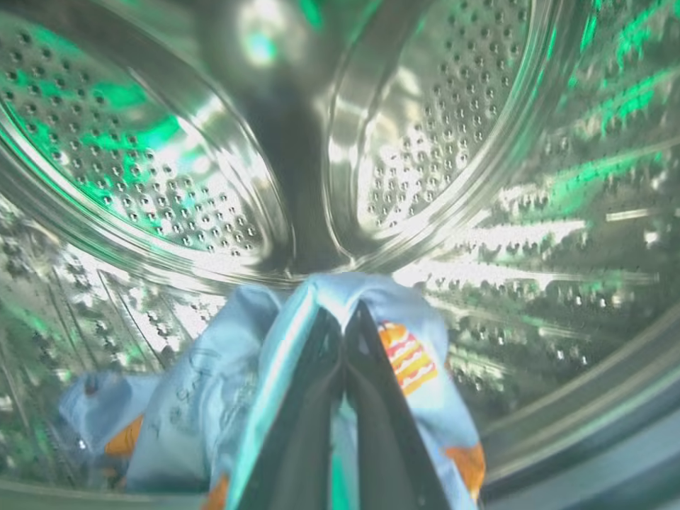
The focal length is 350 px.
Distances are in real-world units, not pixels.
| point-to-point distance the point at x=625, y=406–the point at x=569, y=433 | 0.9 inches |
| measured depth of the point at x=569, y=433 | 5.1 inches |
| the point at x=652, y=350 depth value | 4.9 inches |
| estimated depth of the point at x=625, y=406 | 4.7 inches |
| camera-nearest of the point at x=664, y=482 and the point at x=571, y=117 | The point at x=664, y=482 |
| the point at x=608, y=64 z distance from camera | 8.6 inches |
